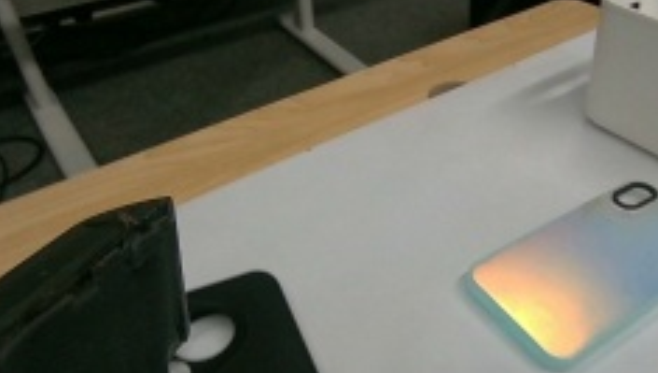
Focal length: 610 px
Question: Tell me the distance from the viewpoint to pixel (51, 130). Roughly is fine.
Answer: Approx. 158cm.

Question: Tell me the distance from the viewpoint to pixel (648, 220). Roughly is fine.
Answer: Approx. 34cm.

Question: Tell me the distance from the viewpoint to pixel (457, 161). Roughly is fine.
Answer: Approx. 40cm.

